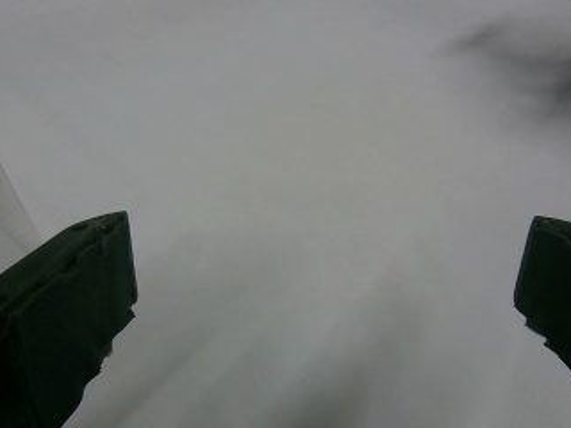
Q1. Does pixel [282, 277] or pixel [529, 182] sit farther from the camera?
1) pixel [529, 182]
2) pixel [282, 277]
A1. 1)

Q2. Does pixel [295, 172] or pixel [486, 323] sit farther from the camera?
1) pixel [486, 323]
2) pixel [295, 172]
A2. 2)

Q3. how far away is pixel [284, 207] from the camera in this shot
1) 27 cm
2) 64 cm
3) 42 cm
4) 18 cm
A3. 4)

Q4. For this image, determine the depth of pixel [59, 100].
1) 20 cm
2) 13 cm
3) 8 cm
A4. 1)

